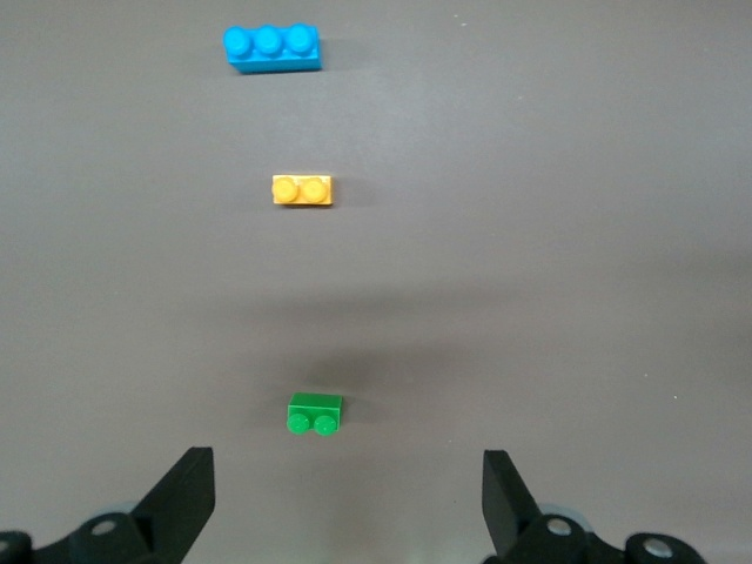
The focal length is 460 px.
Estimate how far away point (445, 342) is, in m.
0.574
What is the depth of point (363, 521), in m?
0.624
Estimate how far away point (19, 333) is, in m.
0.562
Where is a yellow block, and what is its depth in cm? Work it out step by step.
Position in the image: (290, 188)
Edges: (272, 190), (331, 190)
Apparent span = 331 - 272 = 59 px
Real span: about 6.4 cm
Distance from the camera = focal length * real span / apparent span = 460 * 6.4 / 59 = 49.9 cm
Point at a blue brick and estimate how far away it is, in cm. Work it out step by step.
Position in the image: (264, 49)
Edges: (226, 50), (319, 46)
Apparent span = sqrt((319 - 226)^2 + (50 - 46)^2) = 93 px
Real span: about 9.3 cm
Distance from the camera = focal length * real span / apparent span = 460 * 9.3 / 93 = 46.0 cm
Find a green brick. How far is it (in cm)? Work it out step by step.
Position in the image: (317, 411)
Edges: (287, 412), (340, 416)
Apparent span = sqrt((340 - 287)^2 + (416 - 412)^2) = 53 px
Real span: about 6.3 cm
Distance from the camera = focal length * real span / apparent span = 460 * 6.3 / 53 = 54.7 cm
